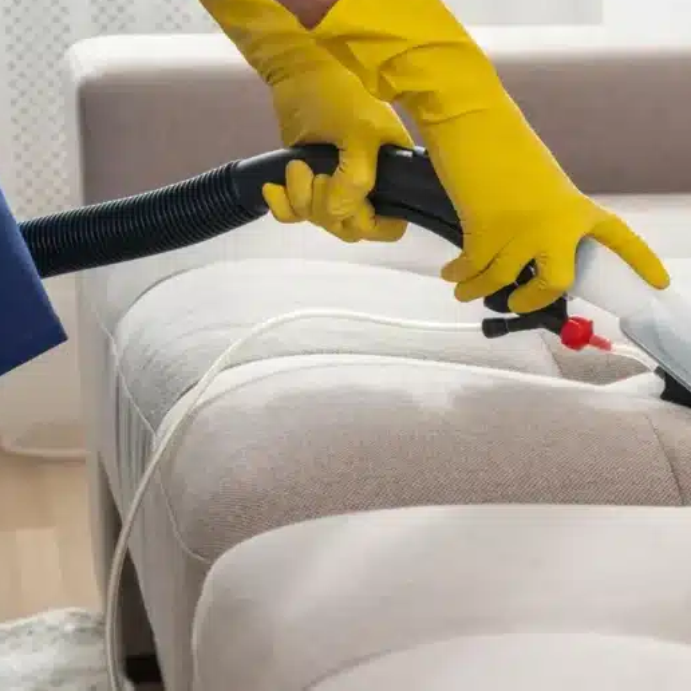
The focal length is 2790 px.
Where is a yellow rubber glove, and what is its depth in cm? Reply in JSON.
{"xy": [474, 139], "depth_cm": 202.3}
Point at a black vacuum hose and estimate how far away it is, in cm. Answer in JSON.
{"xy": [225, 208], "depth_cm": 219.0}
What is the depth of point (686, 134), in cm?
281.4
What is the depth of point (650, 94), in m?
2.793
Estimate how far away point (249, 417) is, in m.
1.986
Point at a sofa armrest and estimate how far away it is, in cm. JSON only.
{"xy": [631, 103], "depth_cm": 278.9}
